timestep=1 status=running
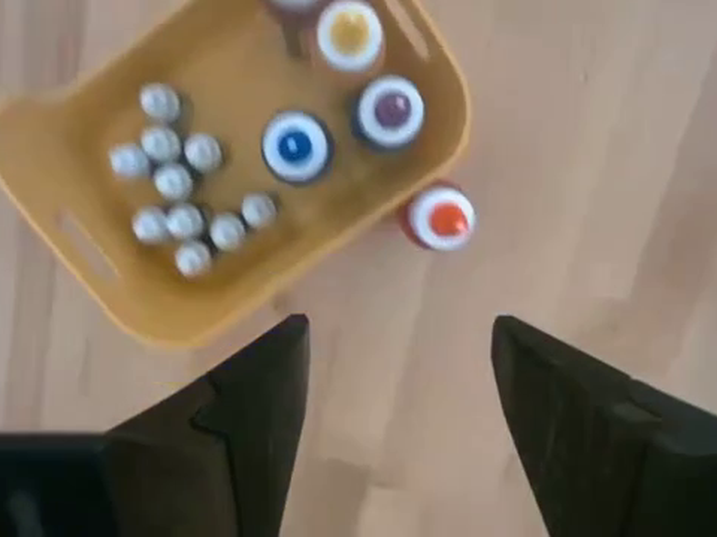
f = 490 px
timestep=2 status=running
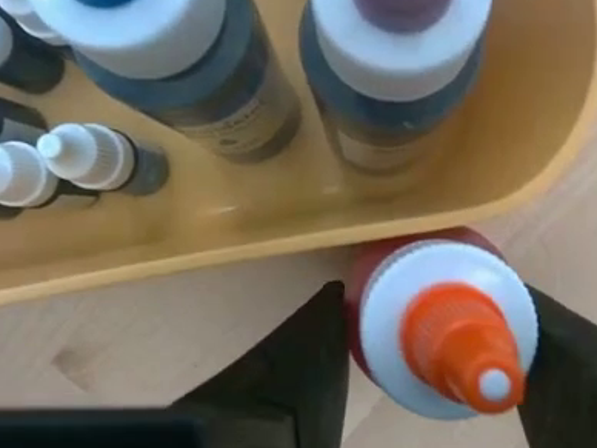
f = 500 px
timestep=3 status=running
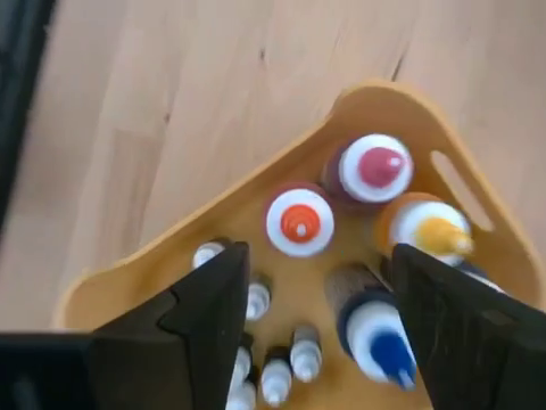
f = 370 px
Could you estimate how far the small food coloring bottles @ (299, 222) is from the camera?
14.7 centimetres
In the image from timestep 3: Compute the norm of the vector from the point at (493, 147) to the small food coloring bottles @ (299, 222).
16.0 centimetres
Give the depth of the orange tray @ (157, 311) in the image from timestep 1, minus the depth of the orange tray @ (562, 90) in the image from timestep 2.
17.5 centimetres
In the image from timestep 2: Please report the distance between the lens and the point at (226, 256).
9.0 centimetres
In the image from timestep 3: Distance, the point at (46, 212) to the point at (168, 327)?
23.3 centimetres
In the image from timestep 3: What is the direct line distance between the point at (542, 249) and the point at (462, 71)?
12.5 centimetres
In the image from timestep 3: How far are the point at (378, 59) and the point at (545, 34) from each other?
10.7 centimetres
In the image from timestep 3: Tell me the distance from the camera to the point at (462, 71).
23.0 centimetres
